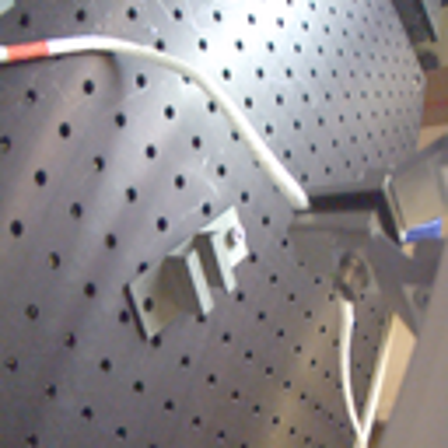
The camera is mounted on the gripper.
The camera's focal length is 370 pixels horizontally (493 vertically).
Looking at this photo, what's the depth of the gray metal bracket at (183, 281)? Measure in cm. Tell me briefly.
Approximately 21.8 cm.

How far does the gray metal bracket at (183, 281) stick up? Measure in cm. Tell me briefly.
It's 2.9 cm tall.

